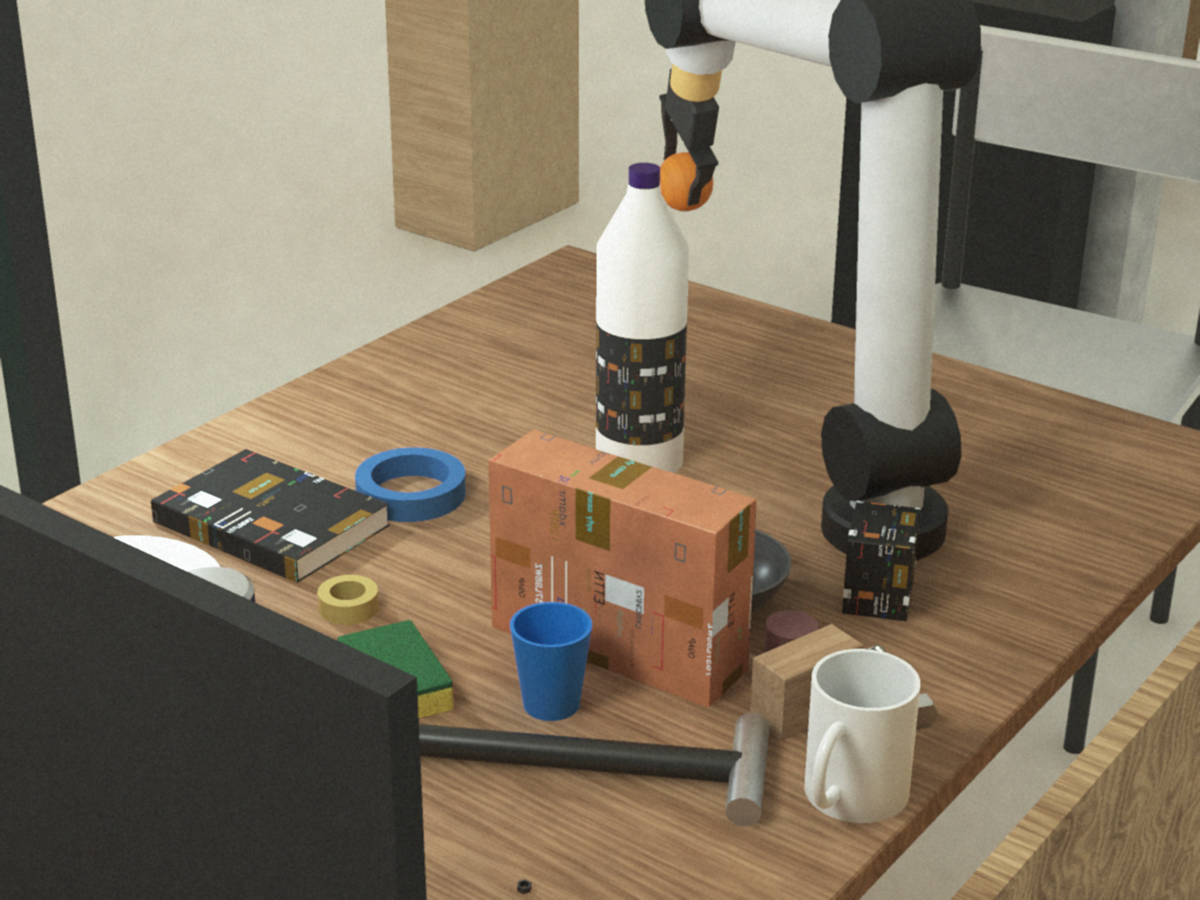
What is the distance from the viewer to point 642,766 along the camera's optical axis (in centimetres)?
154.3

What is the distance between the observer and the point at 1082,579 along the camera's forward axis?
1.82 meters

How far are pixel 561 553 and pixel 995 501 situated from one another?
507 mm

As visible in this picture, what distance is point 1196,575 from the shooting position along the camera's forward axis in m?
3.12

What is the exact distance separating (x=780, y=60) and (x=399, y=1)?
5.424 ft

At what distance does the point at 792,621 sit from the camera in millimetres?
1674

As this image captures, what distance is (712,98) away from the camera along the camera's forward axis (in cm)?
204.4

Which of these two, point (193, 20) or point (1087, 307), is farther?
point (193, 20)

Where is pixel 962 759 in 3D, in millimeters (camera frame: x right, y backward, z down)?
(287, -1578, 245)

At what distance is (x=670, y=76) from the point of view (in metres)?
2.07

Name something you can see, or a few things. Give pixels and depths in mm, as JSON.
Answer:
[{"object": "bottle", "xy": [642, 327], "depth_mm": 1896}, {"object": "mug", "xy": [859, 740], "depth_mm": 1472}]

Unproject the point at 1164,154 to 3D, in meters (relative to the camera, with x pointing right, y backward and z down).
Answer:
(0.769, -2.715, -0.402)

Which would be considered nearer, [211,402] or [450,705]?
[450,705]

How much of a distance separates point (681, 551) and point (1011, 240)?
2.10 meters

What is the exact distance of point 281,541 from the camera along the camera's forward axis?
1.82m

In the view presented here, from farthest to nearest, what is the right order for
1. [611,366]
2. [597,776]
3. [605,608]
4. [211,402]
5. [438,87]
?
[438,87]
[211,402]
[611,366]
[605,608]
[597,776]

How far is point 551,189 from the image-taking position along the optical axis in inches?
174.17

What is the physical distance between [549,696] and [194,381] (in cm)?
224.3
